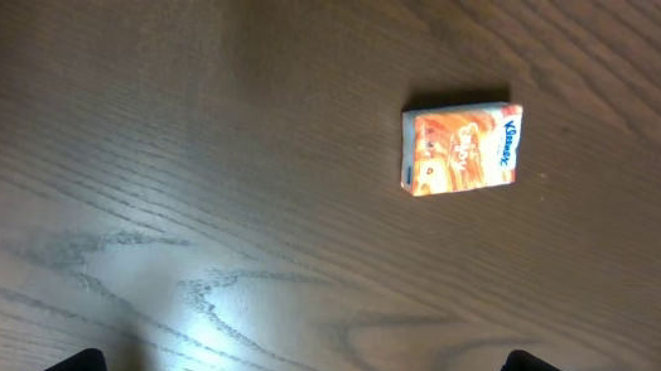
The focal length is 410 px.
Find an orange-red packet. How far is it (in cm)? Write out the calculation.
Location: (459, 139)
Edge pixels: (403, 154), (518, 143)
Apparent size = √((518 − 403)² + (154 − 143)²) = 116 px
True size ≈ 7.5 cm
Depth = focal length × true size ÷ apparent size = 410 × 7.5 ÷ 116 = 26.5 cm
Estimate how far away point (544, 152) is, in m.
0.30
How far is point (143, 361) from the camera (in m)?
0.30
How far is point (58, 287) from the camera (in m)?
0.28
